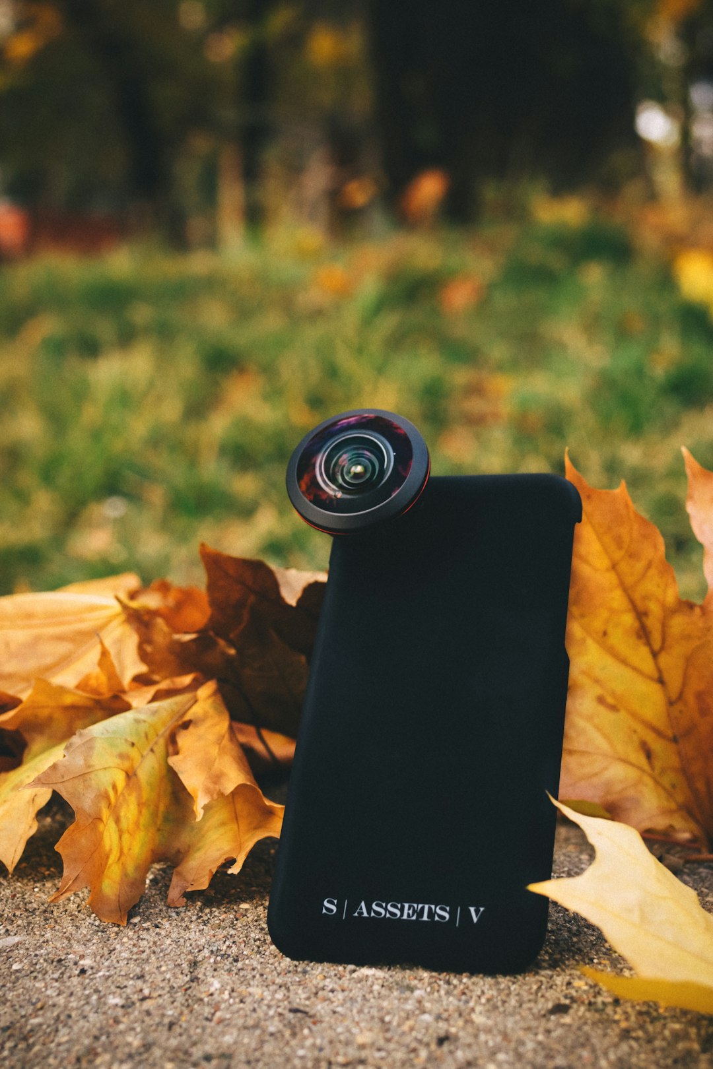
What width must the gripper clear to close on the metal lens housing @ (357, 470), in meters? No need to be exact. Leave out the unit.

0.04

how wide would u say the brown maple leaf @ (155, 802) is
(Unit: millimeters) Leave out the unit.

67

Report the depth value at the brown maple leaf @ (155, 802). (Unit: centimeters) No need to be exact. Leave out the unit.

34

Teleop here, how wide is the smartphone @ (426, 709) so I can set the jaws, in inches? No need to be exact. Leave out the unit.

3

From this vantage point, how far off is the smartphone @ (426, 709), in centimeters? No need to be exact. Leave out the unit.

32

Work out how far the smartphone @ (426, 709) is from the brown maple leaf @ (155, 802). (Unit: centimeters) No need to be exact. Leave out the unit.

8

